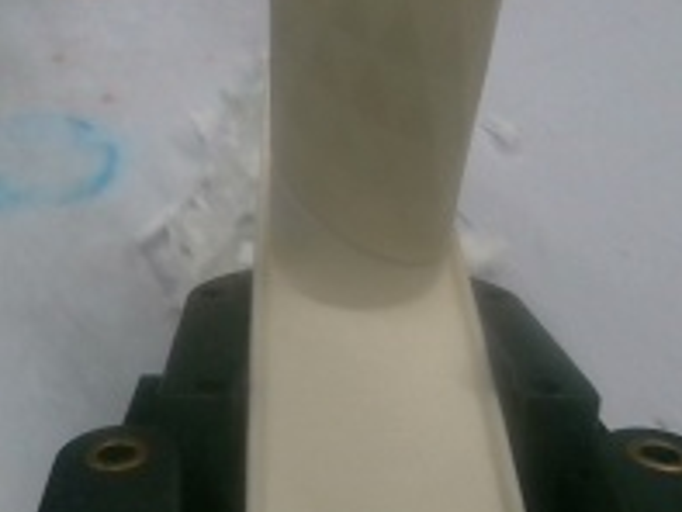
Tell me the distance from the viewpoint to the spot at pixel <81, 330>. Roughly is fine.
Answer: I'd estimate 19 cm.
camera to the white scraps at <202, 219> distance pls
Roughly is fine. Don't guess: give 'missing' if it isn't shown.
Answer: Roughly 22 cm.
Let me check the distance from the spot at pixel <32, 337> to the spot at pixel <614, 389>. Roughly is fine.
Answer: Just about 15 cm.
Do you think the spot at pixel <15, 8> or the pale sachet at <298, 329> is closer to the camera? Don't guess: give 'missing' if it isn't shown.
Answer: missing
